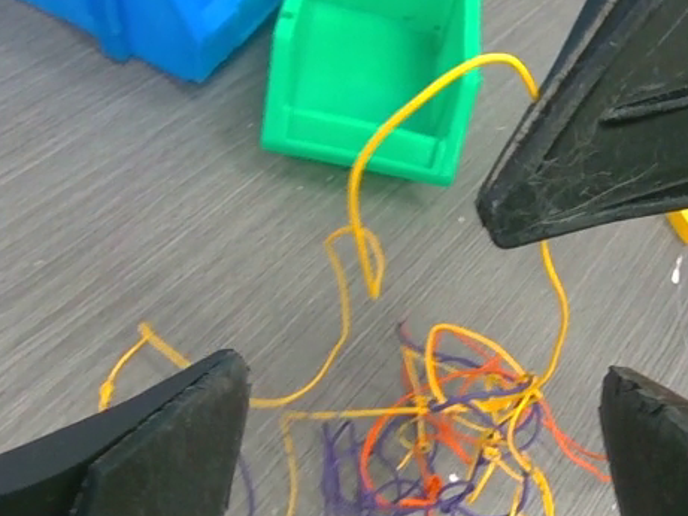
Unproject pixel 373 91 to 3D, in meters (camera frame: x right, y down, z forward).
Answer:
(0.023, -0.120, 0.477)

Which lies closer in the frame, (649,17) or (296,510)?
(649,17)

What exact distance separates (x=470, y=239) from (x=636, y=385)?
1.032 feet

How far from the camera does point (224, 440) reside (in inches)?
5.39

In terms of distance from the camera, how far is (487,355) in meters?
0.38

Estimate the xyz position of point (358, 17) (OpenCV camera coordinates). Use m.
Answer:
(0.013, -0.186, 0.514)

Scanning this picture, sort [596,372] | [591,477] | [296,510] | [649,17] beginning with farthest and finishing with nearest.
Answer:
[596,372]
[591,477]
[296,510]
[649,17]

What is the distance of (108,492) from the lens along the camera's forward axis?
8.9 cm

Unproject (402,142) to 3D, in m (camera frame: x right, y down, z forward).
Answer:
(0.037, -0.071, 0.405)

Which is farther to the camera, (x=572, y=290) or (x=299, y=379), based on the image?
(x=572, y=290)

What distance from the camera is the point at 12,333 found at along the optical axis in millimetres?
353

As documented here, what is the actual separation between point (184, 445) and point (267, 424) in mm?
238

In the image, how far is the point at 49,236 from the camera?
1.260ft

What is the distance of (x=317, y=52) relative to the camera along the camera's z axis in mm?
488

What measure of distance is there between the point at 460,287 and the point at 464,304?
0.042 ft

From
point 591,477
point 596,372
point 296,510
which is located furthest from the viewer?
point 596,372

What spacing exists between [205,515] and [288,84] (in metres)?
0.32

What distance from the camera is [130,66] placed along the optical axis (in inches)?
17.96

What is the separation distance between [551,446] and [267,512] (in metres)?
0.16

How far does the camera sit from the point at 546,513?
0.34 meters

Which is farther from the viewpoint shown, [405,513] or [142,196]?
[142,196]

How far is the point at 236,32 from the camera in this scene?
438 millimetres

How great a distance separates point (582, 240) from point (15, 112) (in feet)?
1.22
